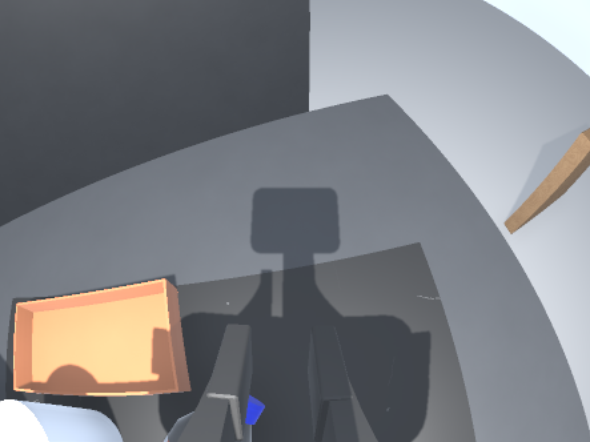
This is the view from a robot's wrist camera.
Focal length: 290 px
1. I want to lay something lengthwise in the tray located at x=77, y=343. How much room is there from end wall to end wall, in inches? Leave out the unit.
6.1
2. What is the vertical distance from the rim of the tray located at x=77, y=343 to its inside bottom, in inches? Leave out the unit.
0.9
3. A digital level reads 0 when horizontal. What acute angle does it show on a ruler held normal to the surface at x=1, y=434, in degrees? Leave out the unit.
1
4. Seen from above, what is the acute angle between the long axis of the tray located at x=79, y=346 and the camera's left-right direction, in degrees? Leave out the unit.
15
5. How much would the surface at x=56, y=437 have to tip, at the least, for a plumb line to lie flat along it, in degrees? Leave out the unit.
0
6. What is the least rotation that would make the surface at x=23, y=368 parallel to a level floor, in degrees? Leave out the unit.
90
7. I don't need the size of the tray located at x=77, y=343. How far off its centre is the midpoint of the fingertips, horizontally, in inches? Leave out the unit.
6.0
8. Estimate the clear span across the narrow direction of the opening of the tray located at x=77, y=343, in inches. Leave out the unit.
3.0
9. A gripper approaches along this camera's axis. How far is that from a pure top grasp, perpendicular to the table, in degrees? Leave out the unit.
30
